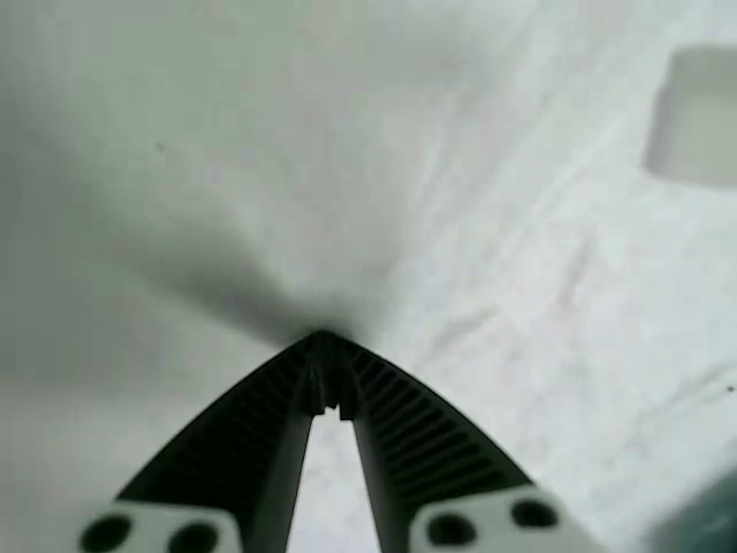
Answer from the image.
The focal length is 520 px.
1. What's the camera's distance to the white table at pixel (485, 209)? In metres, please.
Approximately 0.130 m
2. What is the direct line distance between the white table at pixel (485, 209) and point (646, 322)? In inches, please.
Approximately 2.6 in
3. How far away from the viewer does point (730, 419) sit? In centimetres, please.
Approximately 18.7 cm
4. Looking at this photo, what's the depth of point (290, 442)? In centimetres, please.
Approximately 10.2 cm
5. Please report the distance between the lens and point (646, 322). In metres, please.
Approximately 0.155 m
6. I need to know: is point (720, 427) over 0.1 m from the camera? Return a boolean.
True
